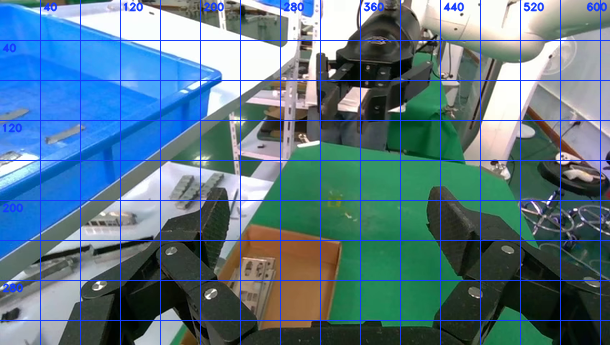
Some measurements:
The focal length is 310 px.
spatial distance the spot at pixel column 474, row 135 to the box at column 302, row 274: 164.7 cm
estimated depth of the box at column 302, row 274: 55.9 cm
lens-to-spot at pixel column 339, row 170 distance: 84.8 cm
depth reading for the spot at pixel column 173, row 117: 37.2 cm
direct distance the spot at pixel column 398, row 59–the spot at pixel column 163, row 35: 62.7 cm
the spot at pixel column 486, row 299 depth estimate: 8.1 cm
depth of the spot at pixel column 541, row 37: 49.7 cm
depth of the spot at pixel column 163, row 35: 72.3 cm
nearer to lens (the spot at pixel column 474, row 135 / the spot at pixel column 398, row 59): the spot at pixel column 398, row 59
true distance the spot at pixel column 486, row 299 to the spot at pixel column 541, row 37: 58.9 cm
